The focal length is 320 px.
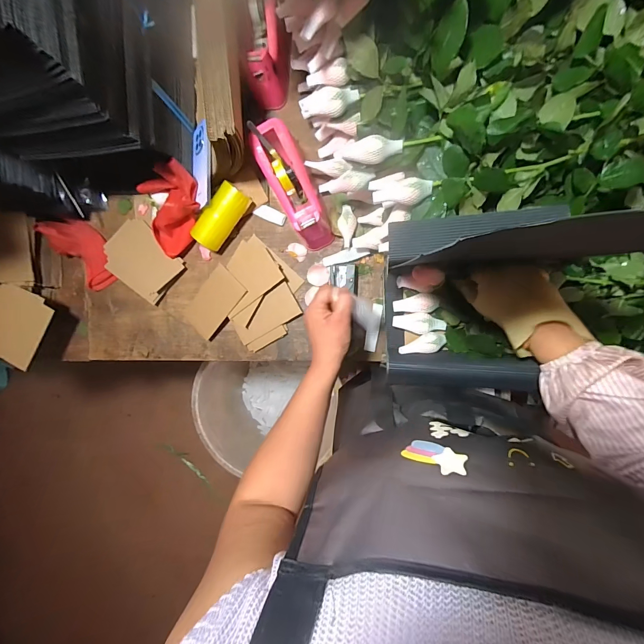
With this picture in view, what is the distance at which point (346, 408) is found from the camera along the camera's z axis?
567mm

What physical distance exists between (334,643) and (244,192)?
2.176 ft

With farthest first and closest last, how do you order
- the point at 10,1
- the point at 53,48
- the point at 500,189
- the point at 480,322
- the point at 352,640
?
the point at 480,322, the point at 500,189, the point at 53,48, the point at 10,1, the point at 352,640

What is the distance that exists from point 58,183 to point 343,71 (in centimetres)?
53.0

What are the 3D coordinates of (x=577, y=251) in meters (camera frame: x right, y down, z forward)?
(0.331, -0.092, 0.416)

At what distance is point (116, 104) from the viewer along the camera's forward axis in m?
0.43

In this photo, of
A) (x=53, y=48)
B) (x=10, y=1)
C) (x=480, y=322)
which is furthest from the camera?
(x=480, y=322)

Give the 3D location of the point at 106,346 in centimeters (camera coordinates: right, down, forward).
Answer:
(-47.5, 5.4, 71.0)

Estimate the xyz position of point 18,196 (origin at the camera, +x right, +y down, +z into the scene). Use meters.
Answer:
(-0.636, -0.263, 0.674)

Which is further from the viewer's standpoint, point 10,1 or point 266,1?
point 266,1

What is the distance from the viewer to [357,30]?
1.394 feet

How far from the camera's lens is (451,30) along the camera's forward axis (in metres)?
0.40

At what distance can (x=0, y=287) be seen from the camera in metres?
0.64

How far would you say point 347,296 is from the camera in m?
0.46

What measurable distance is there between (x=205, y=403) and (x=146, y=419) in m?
1.12

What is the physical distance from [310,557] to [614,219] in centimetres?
47.3

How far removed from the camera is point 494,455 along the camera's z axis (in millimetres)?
242

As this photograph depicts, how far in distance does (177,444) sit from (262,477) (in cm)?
209.3

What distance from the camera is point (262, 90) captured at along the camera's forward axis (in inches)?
22.04

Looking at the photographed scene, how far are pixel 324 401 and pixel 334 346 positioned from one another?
0.08 meters

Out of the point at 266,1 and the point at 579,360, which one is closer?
the point at 579,360

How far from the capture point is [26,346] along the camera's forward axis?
0.64 meters

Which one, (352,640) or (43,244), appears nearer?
(352,640)
